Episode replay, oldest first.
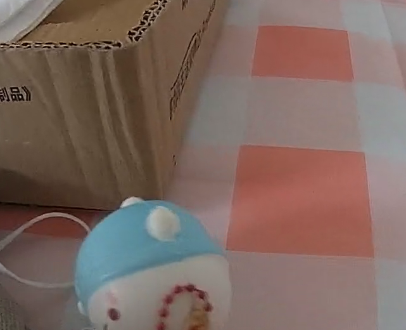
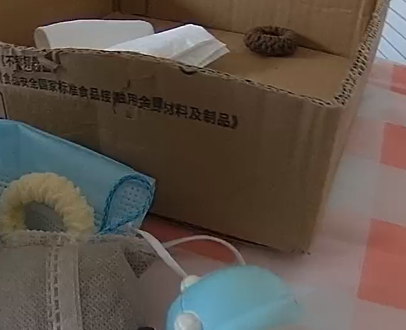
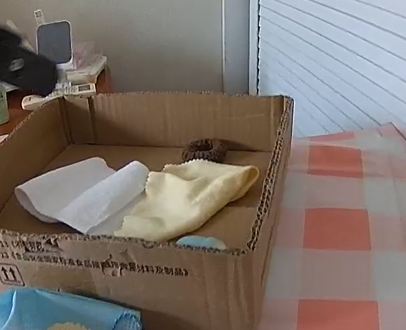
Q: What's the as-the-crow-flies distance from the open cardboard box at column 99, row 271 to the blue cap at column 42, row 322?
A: 1.8 inches
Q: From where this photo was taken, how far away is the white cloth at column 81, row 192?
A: 15.8 inches
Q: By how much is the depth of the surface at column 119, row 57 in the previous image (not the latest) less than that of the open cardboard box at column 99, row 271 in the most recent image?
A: 3.7 inches
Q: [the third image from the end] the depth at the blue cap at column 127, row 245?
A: 4.9 inches
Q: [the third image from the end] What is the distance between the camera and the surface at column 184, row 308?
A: 4.7 inches
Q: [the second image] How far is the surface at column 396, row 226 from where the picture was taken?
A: 8.8 inches
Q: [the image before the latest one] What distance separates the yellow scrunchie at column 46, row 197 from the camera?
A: 7.1 inches
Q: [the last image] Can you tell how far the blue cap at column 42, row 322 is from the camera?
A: 10.2 inches
